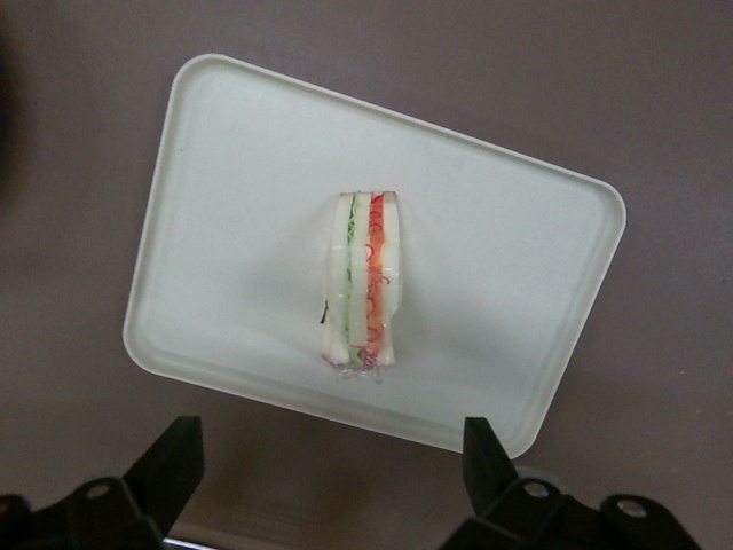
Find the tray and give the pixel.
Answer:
(229,228)

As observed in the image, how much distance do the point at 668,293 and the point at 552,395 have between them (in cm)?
13.6

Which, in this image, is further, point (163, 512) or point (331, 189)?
point (331, 189)

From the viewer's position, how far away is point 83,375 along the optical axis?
392mm

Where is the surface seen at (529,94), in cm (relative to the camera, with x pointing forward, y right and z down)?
(35.2, 12.7, -14.9)

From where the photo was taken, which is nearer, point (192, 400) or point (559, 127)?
point (559, 127)

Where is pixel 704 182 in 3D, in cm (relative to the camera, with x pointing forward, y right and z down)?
(37.2, 28.2, -8.3)

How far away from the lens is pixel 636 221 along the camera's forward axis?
377 millimetres

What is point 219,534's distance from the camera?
432 millimetres

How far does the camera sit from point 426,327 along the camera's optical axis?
391 mm

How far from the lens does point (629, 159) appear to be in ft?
1.20

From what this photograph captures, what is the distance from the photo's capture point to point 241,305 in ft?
1.25

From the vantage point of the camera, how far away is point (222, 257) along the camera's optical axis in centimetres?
37.2

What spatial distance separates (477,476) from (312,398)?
29.0cm

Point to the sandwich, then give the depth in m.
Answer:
[363,281], 0.308 m

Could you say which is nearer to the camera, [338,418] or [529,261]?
[529,261]

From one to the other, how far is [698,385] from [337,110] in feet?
1.35

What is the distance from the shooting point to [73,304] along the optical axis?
378 millimetres

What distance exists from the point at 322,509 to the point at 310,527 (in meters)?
0.02
